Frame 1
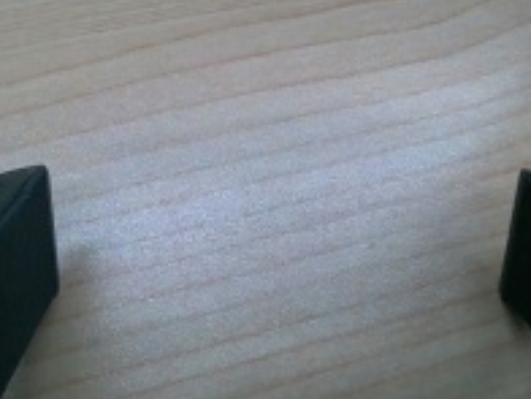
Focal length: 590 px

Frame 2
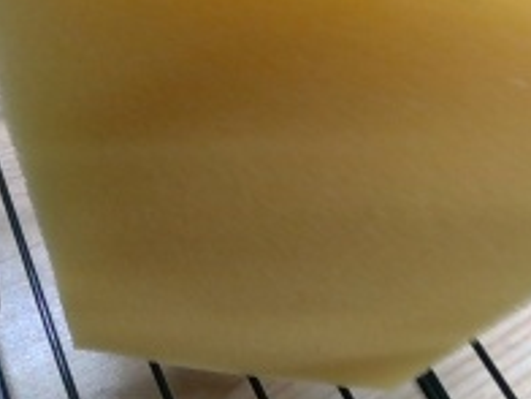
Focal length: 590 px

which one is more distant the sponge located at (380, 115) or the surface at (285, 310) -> the surface at (285, 310)
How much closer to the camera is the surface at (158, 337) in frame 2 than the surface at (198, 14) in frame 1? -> 2.1 cm
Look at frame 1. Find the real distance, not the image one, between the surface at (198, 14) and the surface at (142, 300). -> 6.6 cm
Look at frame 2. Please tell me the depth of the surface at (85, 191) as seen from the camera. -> 6.6 cm
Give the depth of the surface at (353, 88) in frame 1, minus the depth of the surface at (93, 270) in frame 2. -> 4.0 cm
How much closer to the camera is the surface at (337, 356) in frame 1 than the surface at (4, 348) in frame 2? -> 5.2 cm
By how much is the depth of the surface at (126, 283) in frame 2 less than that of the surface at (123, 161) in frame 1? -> 2.5 cm
